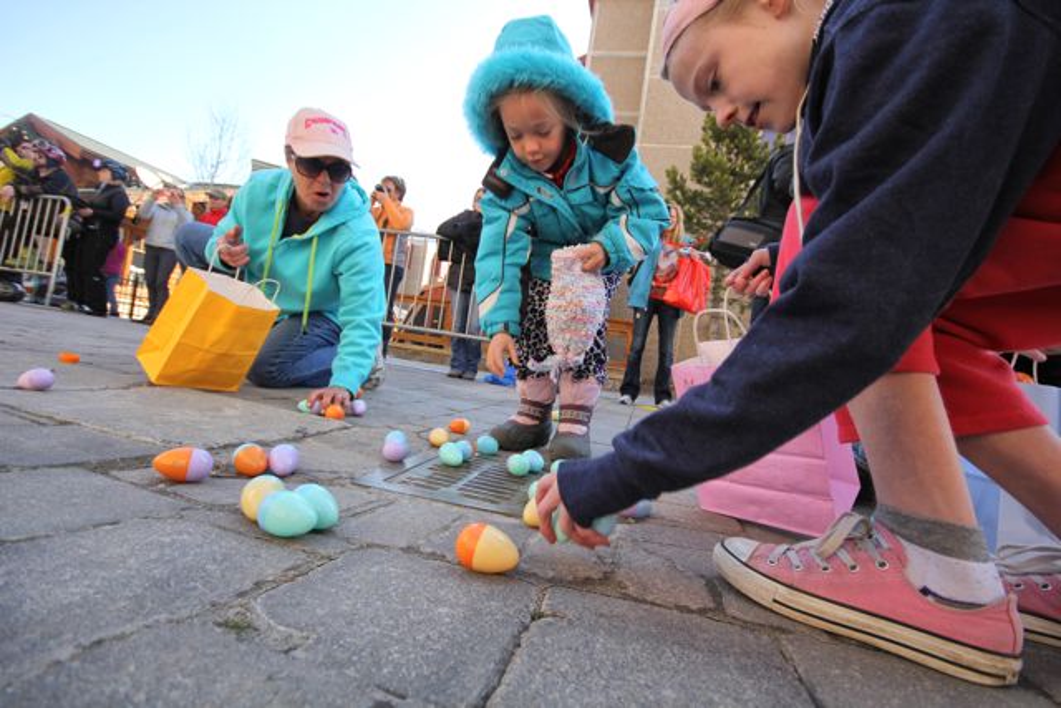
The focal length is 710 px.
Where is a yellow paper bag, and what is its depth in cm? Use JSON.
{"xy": [208, 334], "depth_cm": 129.5}
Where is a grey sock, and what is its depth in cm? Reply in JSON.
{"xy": [935, 534], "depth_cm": 61.9}
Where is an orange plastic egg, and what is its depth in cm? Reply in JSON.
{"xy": [486, 549], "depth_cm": 62.9}
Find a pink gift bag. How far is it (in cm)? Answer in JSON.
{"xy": [781, 475], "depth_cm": 93.3}
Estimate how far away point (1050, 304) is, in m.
0.66
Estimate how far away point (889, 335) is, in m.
0.45
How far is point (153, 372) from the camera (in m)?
1.30
